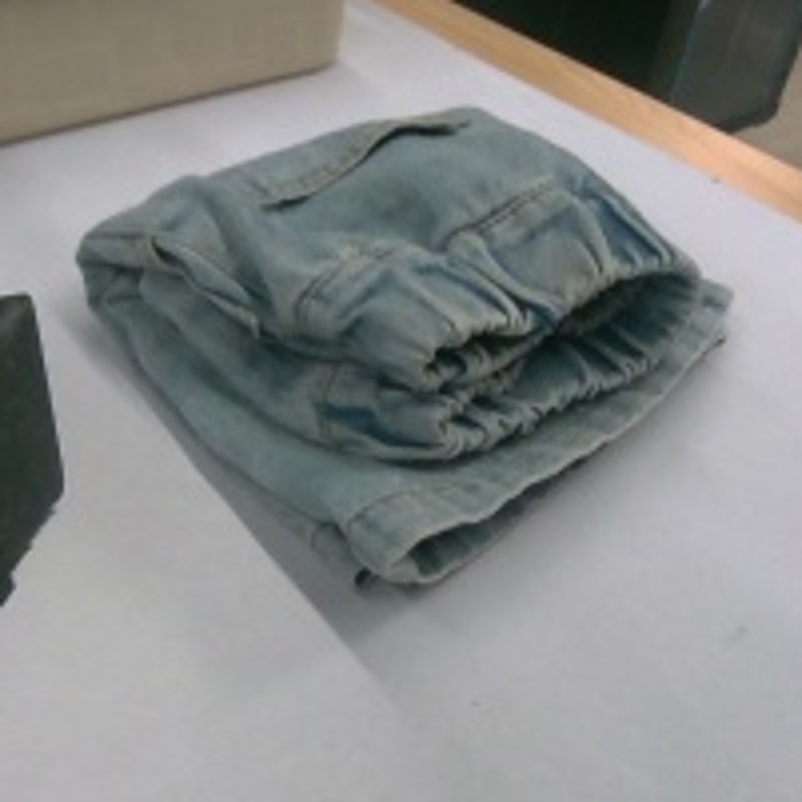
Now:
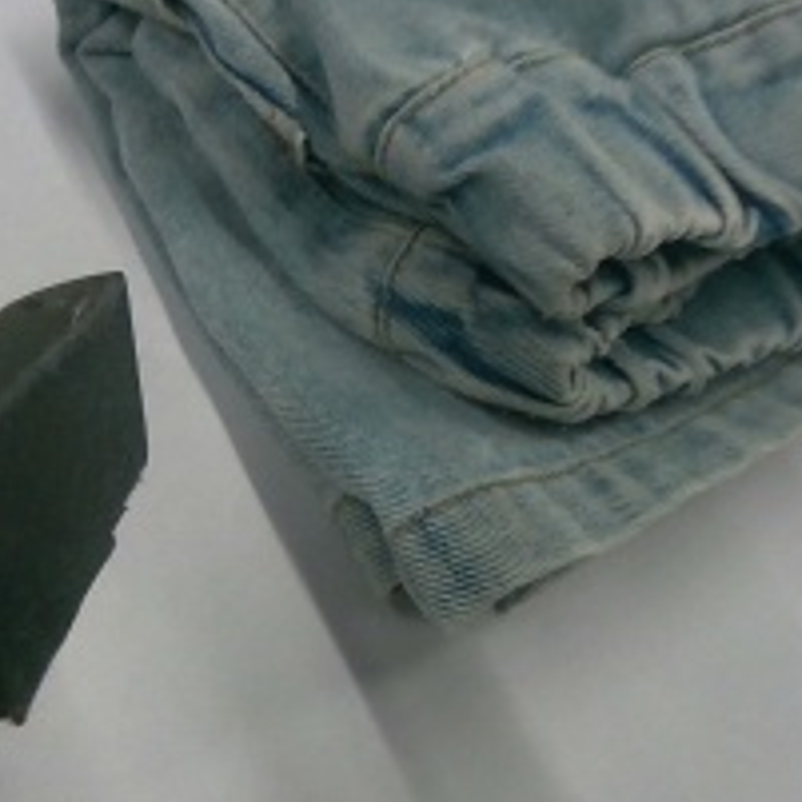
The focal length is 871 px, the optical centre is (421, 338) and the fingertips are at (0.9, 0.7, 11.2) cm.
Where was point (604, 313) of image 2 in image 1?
[453, 386]
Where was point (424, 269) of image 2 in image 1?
[344, 387]
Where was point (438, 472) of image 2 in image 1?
[368, 491]
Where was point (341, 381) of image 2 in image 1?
[304, 462]
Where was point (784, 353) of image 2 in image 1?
[583, 399]
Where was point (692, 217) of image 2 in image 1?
[487, 318]
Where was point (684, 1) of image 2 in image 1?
[471, 203]
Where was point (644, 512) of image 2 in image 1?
[499, 497]
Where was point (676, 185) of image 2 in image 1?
[476, 302]
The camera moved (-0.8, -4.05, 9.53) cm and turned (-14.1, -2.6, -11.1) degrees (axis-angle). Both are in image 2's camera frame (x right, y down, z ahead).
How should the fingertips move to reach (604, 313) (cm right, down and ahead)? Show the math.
Match in image 1: (453, 386)
Lens distortion: small
With the camera's turn undone = (453, 386) rotated by (14.1, 2.6, 11.1) degrees = (504, 180)
Disparity in y = 180 − 313 = -133 px
Pixels from centre = 180 − 338 = -158 px
Depth = (focal length × move down − pixels from centre × move ahead) ÷ disparity = (871 × (-4.05) − (-158) × 9.53) ÷ (-133) = (-3527.55 − (-1505.74)) ÷ (-133) = -2021.81 ÷ (-133) = 15.2 cm
Right of the camera = (x − centre x) × depth ÷ focal length = (604 − 421) × 15.2 ÷ 871 = 3.2 cm
Down from the camera = (y − centre y) × depth ÷ focal length = (313 − 338) × 15.2 ÷ 871 = -0.4 cm
Offset = (right, down, depth) − fingertips = (3.2, -0.4, 15.2) − (0.9, 0.7, 11.2) = (2.3, -1.1, 4.0) cm
Between the fingers? no
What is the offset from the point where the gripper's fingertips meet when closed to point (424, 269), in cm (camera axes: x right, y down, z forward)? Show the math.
Match in image 1: (344, 387)
Lens distortion: small
With the camera's turn undone = (344, 387) rotated by (14.1, 2.6, 11.1) degrees = (396, 160)
Disparity in y = 160 − 269 = -109 px
Pixels from centre = 160 − 338 = -178 px
Depth = (focal length × move down − pixels from centre × move ahead) ÷ disparity = (871 × (-4.05) − (-178) × 9.53) ÷ (-109) = (-3527.55 − (-1696.34)) ÷ (-109) = -1831.21 ÷ (-109) = 16.8 cm
Right of the camera = (x − centre x) × depth ÷ focal length = (424 − 421) × 16.8 ÷ 871 = 0.1 cm
Down from the camera = (y − centre y) × depth ÷ focal length = (269 − 338) × 16.8 ÷ 871 = -1.3 cm
Offset = (right, down, depth) − fingertips = (0.1, -1.3, 16.8) − (0.9, 0.7, 11.2) = (-0.8, -2.0, 5.6) cm
Between the fingers? no
